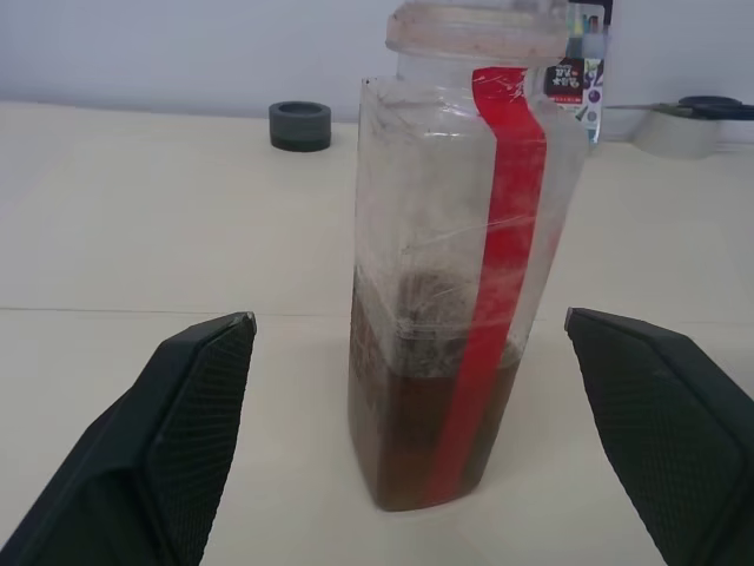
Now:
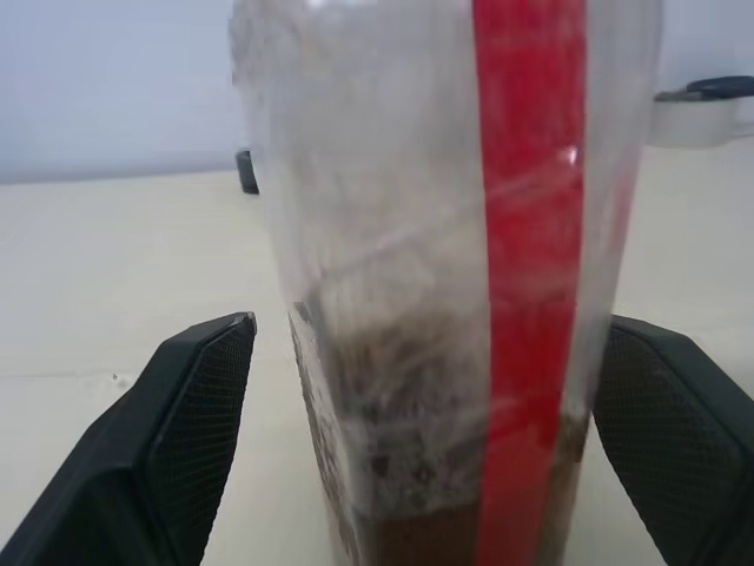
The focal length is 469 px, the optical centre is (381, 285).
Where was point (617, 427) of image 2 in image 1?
on the gripper
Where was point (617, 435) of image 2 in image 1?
on the gripper
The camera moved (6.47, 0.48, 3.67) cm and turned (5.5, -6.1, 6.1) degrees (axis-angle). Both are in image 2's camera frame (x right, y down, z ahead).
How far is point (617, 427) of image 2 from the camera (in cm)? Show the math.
Same point in image 1: it moves with the camera, so can't triangulate
Depth ≈ 8.0 cm
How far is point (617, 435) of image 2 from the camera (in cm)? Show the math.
Same point in image 1: it moves with the camera, so can't triangulate
Depth ≈ 8.0 cm
